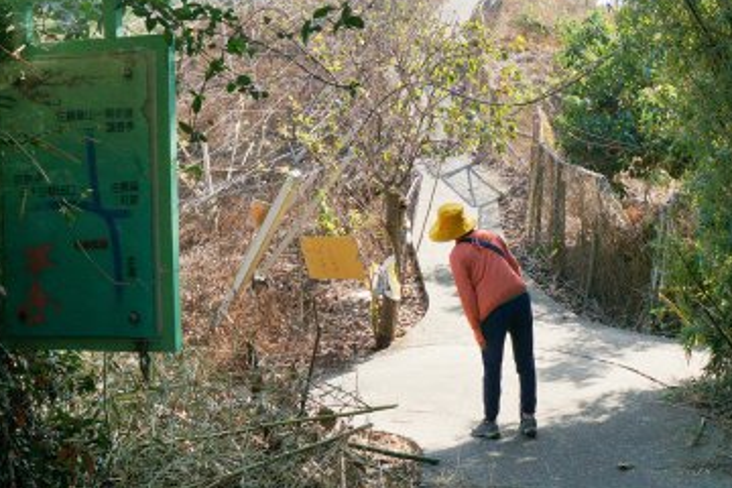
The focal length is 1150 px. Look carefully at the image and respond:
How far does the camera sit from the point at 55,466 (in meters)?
4.00

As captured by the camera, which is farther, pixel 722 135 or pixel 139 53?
pixel 722 135

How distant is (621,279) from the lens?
13.3 metres

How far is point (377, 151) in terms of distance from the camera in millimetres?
12359

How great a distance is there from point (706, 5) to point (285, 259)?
7.09 metres

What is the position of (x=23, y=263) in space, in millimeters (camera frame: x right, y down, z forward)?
(-1096, 61, 3781)

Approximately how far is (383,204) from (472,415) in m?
5.75

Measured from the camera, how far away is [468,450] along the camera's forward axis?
23.7 ft

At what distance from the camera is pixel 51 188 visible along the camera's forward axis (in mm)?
3742

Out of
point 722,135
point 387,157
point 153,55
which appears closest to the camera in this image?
point 153,55

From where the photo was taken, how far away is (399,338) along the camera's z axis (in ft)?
38.5

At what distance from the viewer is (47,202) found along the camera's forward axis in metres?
3.76

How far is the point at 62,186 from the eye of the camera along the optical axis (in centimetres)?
375

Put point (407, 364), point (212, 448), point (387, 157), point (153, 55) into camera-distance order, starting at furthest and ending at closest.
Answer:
point (387, 157) → point (407, 364) → point (212, 448) → point (153, 55)

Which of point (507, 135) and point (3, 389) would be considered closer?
point (3, 389)

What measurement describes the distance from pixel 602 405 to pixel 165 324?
209 inches

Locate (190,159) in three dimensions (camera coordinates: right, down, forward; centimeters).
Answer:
(-202, -98, 1341)

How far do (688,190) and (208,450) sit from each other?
4.28 metres

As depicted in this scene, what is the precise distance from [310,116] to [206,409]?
24.8 ft

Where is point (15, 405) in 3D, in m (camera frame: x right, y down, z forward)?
(-1.14, 0.53, 3.87)

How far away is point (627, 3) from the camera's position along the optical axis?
26.7 feet

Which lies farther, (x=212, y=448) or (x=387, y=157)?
(x=387, y=157)

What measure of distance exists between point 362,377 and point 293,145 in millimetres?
5509
